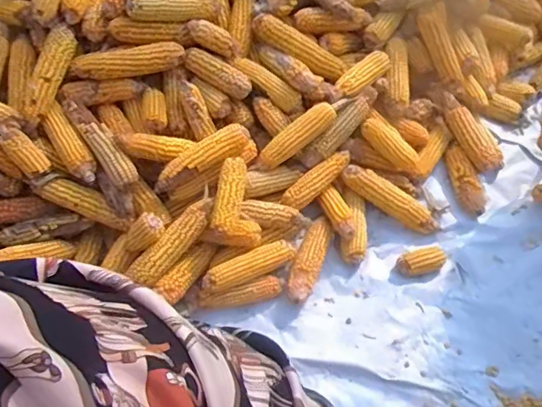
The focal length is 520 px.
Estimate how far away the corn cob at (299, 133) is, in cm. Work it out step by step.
Opposite edges: (259, 165), (344, 98)
True size ≈ 21.0 cm
Size in pixels = sqrt((344 - 259)^2 + (165 - 98)^2) = 108 px
Depth = focal length * true size / size in pixels = 520 * 21.0 / 108 = 101.1 cm
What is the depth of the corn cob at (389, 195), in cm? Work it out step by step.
Opposite edges: (345, 168), (435, 230)
True size ≈ 21.9 cm
Size in pixels = sqrt((435 - 345)^2 + (230 - 168)^2) = 109 px
Depth = focal length * true size / size in pixels = 520 * 21.9 / 109 = 104.5 cm
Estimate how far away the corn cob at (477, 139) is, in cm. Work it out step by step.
Opposite edges: (454, 108), (496, 169)
True size ≈ 15.3 cm
Size in pixels = sqrt((496 - 454)^2 + (169 - 108)^2) = 74 px
Depth = focal length * true size / size in pixels = 520 * 15.3 / 74 = 107.5 cm
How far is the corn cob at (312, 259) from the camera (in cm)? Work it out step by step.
Opposite edges: (326, 218), (290, 299)
True size ≈ 17.0 cm
Size in pixels = sqrt((326 - 290)^2 + (299 - 218)^2) = 89 px
Depth = focal length * true size / size in pixels = 520 * 17.0 / 89 = 99.3 cm
